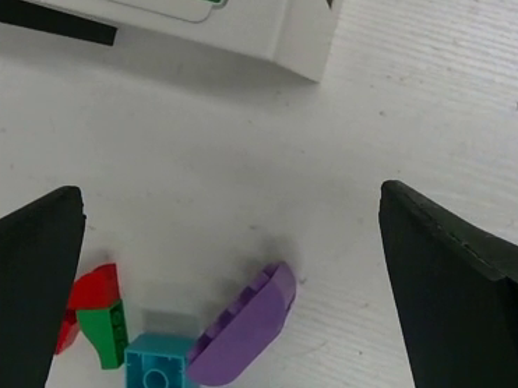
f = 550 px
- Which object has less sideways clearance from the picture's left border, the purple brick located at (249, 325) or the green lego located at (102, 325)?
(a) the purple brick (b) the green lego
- b
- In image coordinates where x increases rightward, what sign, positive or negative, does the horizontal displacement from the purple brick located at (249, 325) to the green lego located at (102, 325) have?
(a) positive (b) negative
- b
